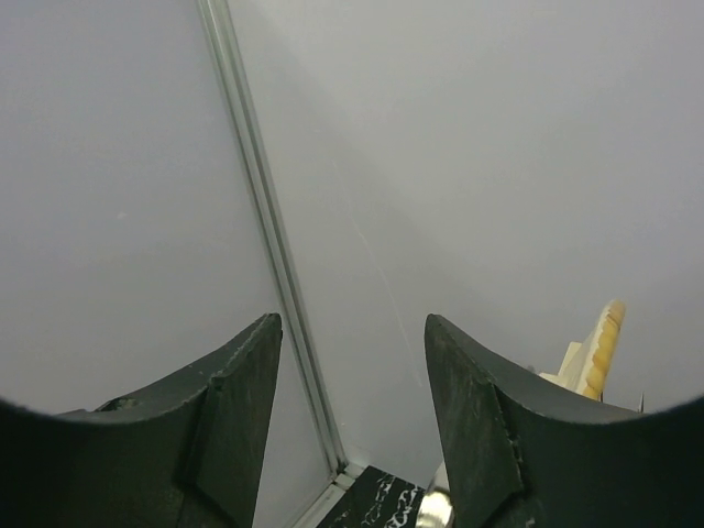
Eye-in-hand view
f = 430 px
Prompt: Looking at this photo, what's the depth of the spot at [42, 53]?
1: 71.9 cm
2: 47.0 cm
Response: 2

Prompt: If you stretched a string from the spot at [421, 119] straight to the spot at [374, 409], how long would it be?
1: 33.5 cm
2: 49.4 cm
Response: 2

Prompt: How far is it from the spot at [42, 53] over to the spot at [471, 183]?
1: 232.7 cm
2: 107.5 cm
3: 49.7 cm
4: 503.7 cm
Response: 3

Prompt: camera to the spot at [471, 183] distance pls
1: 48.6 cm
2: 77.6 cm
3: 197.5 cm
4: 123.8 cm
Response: 1

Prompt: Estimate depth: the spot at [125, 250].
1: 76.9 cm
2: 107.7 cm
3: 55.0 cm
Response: 3

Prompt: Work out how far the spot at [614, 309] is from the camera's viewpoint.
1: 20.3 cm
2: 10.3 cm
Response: 1

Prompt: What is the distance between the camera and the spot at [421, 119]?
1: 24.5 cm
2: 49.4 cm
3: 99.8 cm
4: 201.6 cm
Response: 2

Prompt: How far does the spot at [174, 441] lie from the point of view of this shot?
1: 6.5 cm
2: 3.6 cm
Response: 1

